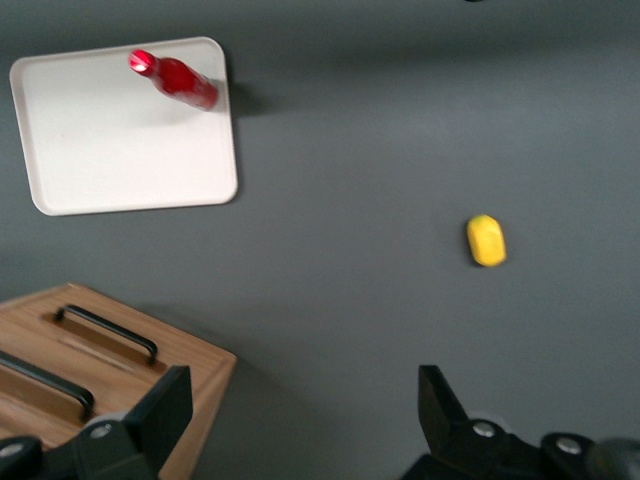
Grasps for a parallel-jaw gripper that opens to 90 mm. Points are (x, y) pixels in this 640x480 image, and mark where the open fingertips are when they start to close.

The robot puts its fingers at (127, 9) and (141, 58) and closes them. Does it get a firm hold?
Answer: No

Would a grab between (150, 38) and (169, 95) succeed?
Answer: Yes

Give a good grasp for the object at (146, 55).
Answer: [[144, 94], [172, 49]]

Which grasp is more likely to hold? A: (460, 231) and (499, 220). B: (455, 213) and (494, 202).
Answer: A

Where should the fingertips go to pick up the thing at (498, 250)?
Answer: [[457, 244], [509, 238]]

